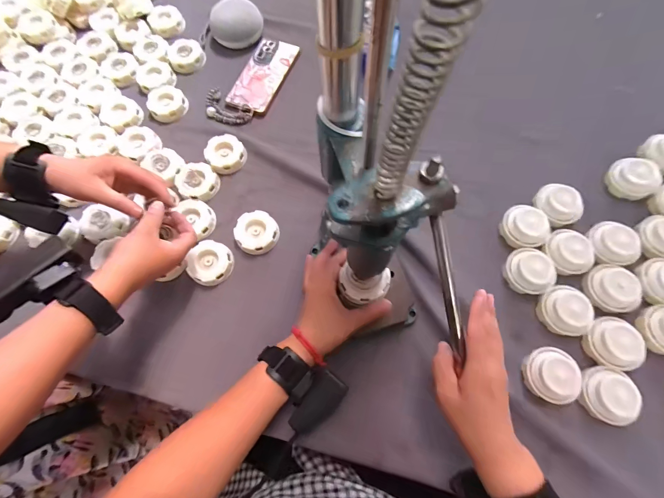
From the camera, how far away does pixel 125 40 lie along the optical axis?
0.613 m

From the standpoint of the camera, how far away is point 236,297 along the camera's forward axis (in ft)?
1.518

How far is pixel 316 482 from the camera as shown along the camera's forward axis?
0.379m

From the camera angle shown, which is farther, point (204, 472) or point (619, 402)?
point (619, 402)

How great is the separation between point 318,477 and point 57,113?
0.696 metres

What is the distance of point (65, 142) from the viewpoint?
523 millimetres

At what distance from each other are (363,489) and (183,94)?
0.653 meters

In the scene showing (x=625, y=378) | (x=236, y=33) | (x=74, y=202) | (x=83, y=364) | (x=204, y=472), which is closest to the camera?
(x=204, y=472)

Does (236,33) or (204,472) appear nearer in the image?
(204,472)

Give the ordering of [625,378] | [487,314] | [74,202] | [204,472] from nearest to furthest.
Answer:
[204,472] < [487,314] < [625,378] < [74,202]

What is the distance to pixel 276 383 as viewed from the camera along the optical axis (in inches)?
13.57

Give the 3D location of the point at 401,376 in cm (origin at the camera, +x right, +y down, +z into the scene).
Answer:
(9.0, 16.4, 41.3)

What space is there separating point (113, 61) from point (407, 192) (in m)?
0.669

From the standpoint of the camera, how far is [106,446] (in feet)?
1.502

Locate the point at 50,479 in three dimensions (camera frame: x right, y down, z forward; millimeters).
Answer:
(-328, 268, 374)

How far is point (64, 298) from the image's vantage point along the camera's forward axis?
0.964 feet

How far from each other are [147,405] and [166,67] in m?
0.638

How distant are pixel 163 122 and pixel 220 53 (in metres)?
0.177

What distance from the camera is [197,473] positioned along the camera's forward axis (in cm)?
29.1

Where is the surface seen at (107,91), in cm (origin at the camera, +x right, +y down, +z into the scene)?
(-39.4, -27.6, 56.3)

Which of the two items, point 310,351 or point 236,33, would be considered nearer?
point 310,351

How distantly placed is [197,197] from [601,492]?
647mm

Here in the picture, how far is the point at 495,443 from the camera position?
0.290 meters
